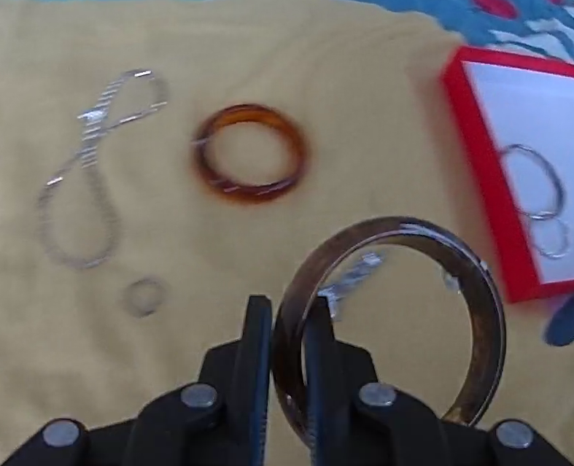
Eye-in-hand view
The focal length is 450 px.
- the surface at (329, 270)-the surface at (104, 52) closer to camera: The surface at (329, 270).
- the surface at (497, 441)-the surface at (502, 247) closer to camera: The surface at (497, 441).
- the surface at (144, 1)-the surface at (390, 182) closer to camera: The surface at (390, 182).
